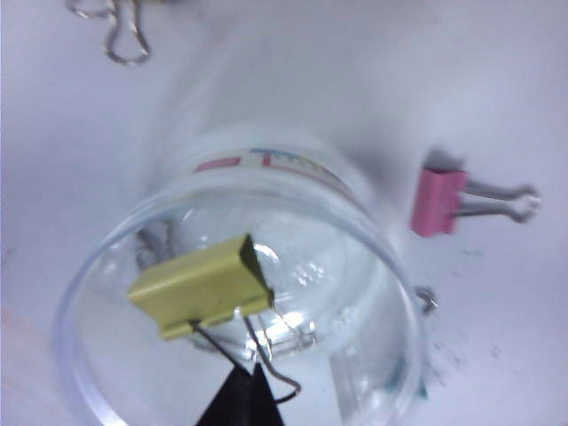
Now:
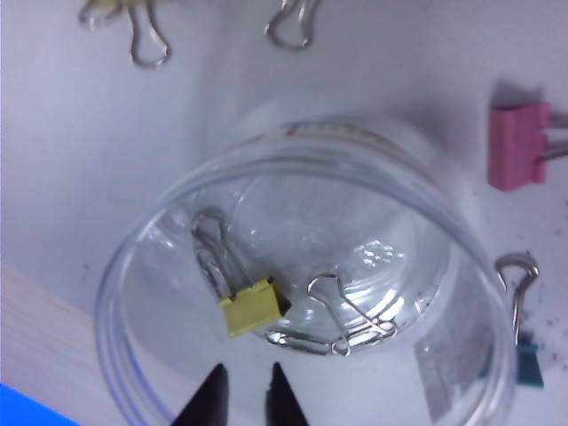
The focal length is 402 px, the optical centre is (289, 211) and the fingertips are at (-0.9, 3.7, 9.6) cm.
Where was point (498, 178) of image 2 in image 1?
[418, 225]
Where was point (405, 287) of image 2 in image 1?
[327, 306]
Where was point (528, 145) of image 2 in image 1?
[447, 202]
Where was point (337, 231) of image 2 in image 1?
[280, 252]
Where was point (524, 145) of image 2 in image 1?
[444, 202]
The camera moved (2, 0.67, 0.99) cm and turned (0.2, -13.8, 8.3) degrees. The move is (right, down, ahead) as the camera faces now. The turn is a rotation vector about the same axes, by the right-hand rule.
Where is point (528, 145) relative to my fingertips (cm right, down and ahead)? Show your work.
Match in image 1: (447, 202)
Lens distortion: small
Without the rotation = (447, 202) rotated by (-0.2, 13.8, -8.3) degrees = (569, 169)
Parallax in x = 569 - 528 = 41 px
Pixels from centre = 569 - 289 = 280 px
Depth = (focal length * move right - pixels from centre * move ahead) / parallax = (402 * 2 - 280 * 0.99) / 41 = (804 - 277.2) / 41 = 526.8 / 41 = 12.8 cm
Right of the camera = (x - centre x) * depth / focal length = (528 - 289) * 12.8 / 402 = 7.6 cm
Down from the camera = (y - centre y) * depth / focal length = (145 - 211) * 12.8 / 402 = -2.1 cm
Offset = (right, down, depth) - fingertips = (7.6, -2.1, 12.8) - (-0.9, 3.7, 9.6) = (8.5, -5.8, 3.2) cm
Between the fingers? no
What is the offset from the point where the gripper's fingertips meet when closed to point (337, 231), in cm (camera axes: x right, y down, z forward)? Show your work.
Match in image 1: (280, 252)
Lens distortion: small
Without the rotation = (280, 252) rotated by (-0.2, 13.8, -8.3) degrees = (384, 248)
Parallax in x = 384 - 337 = 47 px
Pixels from centre = 384 - 289 = 95 px
Depth = (focal length * move right - pixels from centre * move ahead) / parallax = (402 * 2 - 95 * 0.99) / 47 = (804 - 94.05) / 47 = 709.95 / 47 = 15.1 cm
Right of the camera = (x - centre x) * depth / focal length = (337 - 289) * 15.1 / 402 = 1.8 cm
Down from the camera = (y - centre y) * depth / focal length = (231 - 211) * 15.1 / 402 = 0.8 cm
Offset = (right, down, depth) - fingertips = (1.8, 0.8, 15.1) - (-0.9, 3.7, 9.6) = (2.7, -2.9, 5.5) cm
Between the fingers? no
